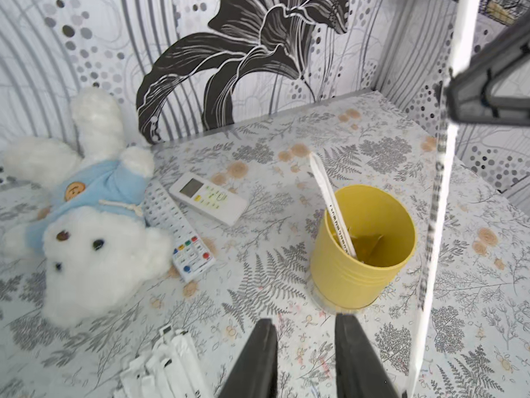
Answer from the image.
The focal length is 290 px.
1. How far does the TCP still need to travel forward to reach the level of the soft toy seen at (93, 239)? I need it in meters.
about 0.206 m
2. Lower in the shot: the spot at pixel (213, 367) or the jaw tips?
the spot at pixel (213, 367)
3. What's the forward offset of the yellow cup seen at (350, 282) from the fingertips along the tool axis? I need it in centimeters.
about 18.5 cm
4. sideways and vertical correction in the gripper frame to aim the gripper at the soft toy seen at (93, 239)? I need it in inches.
9.6 in to the left, then 5.6 in down
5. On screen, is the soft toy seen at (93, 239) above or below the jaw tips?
above
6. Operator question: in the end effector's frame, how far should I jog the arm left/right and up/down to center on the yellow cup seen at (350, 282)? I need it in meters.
0.057 m to the right, then 0.185 m down
